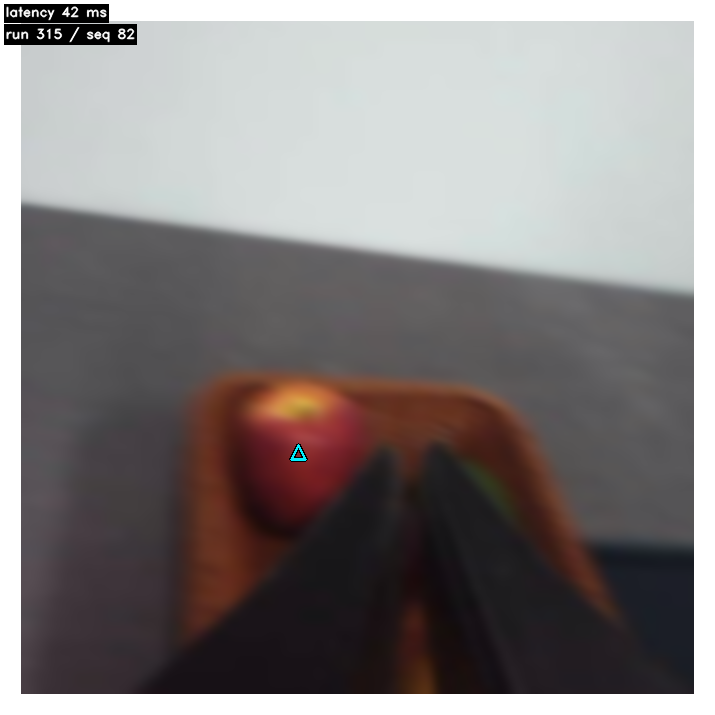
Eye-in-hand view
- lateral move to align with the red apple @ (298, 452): left by 0.06 m
